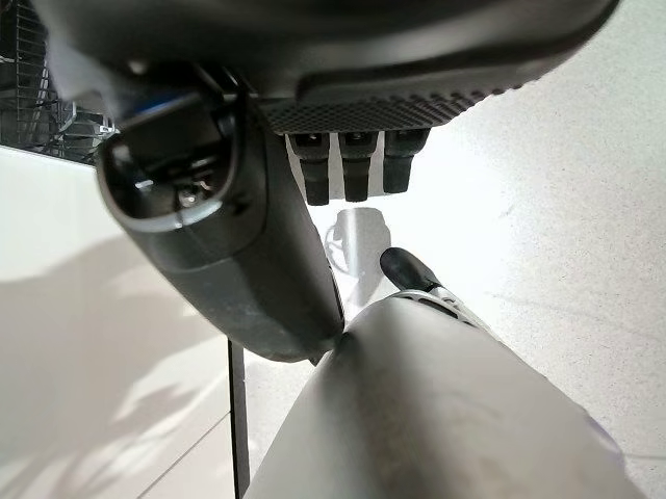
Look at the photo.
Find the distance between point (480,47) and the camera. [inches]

The estimated depth of point (480,47) from the camera is 2.0 inches.

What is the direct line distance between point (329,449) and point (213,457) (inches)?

The Euclidean distance from point (329,449) to point (213,457) measures 25.2 inches.

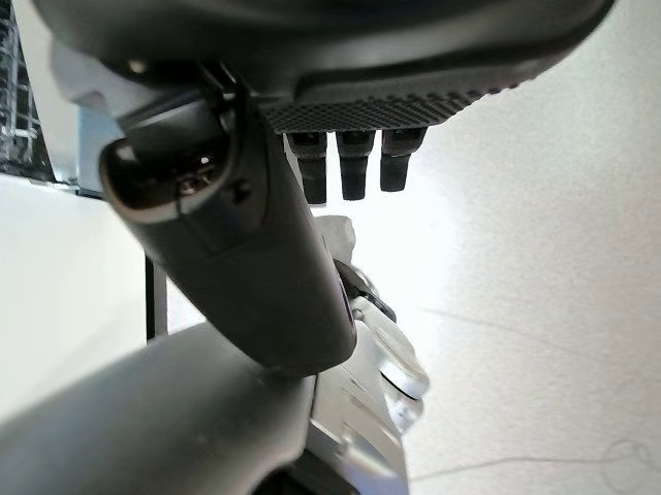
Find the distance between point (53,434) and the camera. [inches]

The estimated depth of point (53,434) from the camera is 2.8 inches.

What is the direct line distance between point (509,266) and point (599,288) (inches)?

The Euclidean distance from point (509,266) to point (599,288) measures 6.2 inches.

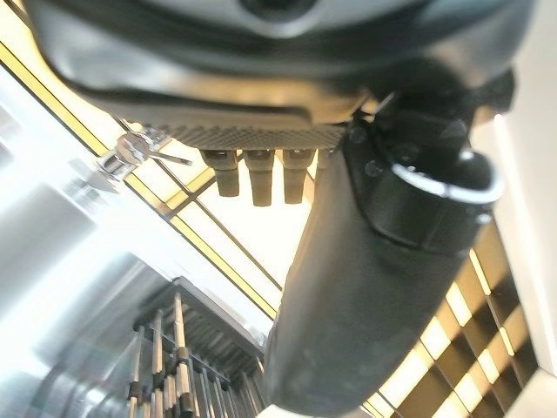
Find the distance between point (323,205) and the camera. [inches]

The estimated depth of point (323,205) from the camera is 2.4 inches.

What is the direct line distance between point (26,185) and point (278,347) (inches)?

The Euclidean distance from point (26,185) to point (278,347) measures 14.9 inches.

